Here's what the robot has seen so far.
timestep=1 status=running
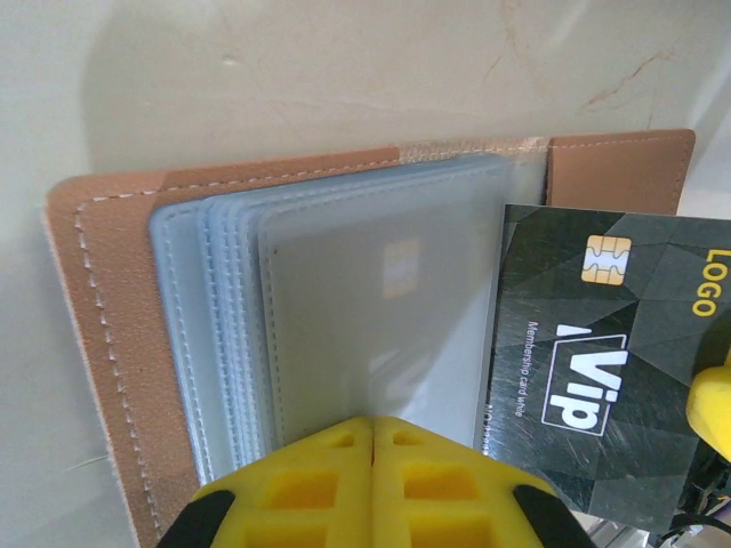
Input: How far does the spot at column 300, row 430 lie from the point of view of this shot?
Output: 8.0 centimeters.
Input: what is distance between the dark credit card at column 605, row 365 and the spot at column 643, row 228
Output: 3.1 centimeters.
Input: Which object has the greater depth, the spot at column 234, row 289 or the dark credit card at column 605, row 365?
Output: The dark credit card at column 605, row 365.
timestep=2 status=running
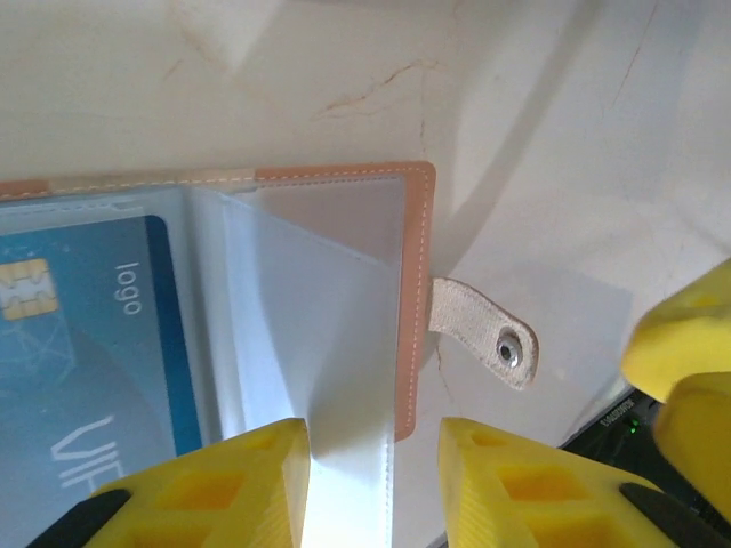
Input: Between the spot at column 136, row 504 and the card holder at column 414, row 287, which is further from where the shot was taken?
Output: The card holder at column 414, row 287.
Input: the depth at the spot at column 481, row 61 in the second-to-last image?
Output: 9.6 centimeters.
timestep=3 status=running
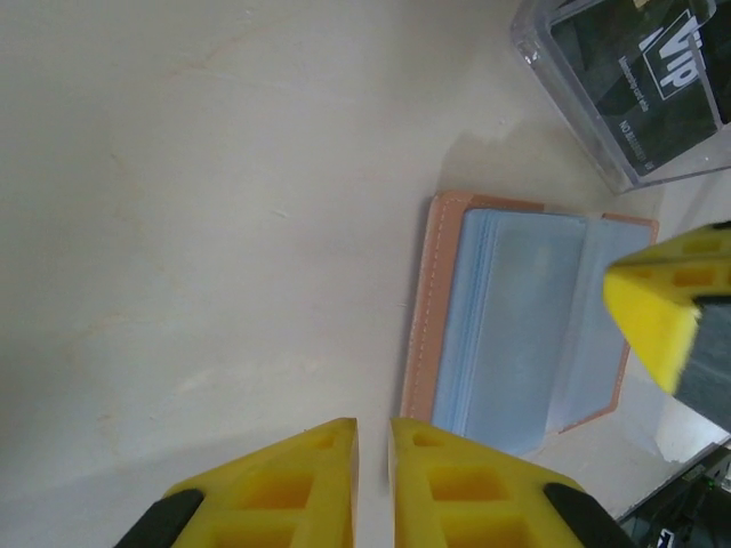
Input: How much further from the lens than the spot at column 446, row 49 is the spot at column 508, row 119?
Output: 2.3 centimeters.
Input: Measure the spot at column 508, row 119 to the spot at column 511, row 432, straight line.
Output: 11.8 centimeters.
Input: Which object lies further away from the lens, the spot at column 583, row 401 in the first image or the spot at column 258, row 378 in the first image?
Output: The spot at column 583, row 401 in the first image.
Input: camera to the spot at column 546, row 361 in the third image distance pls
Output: 18.1 centimeters.
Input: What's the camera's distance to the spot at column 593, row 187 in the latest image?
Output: 19.4 centimeters.
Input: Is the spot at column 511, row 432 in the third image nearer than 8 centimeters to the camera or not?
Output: No.
